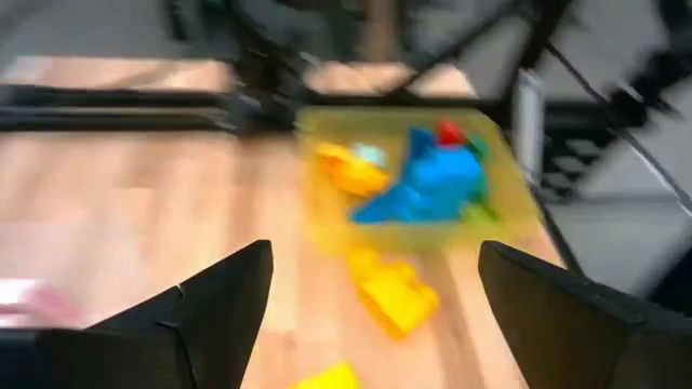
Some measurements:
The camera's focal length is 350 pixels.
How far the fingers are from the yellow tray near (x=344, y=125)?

390 millimetres

